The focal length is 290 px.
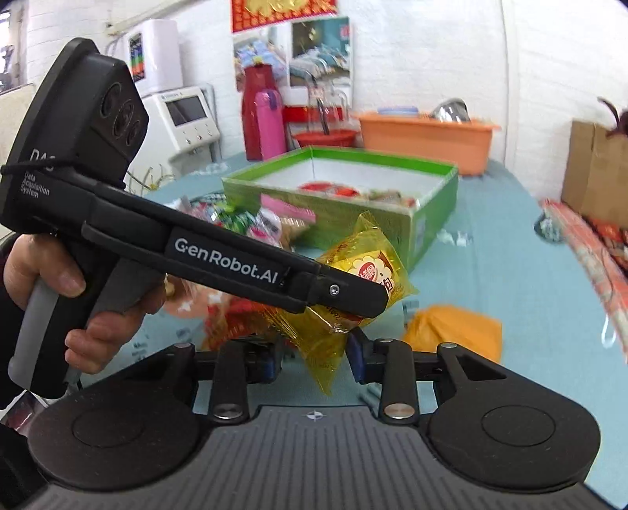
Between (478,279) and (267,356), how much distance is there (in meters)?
0.245

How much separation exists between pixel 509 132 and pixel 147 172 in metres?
1.142

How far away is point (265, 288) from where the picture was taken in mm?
101

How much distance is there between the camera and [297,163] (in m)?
0.506

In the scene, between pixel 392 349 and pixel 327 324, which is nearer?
pixel 392 349

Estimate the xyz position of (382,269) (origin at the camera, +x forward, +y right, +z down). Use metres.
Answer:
(0.140, 0.032, 0.007)

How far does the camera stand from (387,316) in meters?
0.234

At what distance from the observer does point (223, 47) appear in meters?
0.776

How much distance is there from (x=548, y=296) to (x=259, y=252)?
28.0cm

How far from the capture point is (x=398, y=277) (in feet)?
0.479

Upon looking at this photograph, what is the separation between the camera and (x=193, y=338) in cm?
22.8

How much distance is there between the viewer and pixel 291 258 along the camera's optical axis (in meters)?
0.101

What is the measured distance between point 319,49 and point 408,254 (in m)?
0.726

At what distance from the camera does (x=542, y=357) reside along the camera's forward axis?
16.6cm

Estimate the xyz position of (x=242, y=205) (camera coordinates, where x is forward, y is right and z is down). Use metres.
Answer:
(0.385, -0.100, -0.068)

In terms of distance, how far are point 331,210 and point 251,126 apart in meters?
0.607

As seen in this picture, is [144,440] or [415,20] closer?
[144,440]

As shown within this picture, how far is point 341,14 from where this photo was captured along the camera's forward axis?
61.9 cm

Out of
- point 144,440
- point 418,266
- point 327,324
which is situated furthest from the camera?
point 418,266

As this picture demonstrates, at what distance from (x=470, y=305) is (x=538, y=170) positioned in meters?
0.711

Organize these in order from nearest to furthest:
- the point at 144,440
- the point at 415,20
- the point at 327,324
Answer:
1. the point at 144,440
2. the point at 327,324
3. the point at 415,20

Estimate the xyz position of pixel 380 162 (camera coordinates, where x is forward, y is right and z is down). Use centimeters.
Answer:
(45.1, 10.5, -15.1)

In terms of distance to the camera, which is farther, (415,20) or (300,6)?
(300,6)
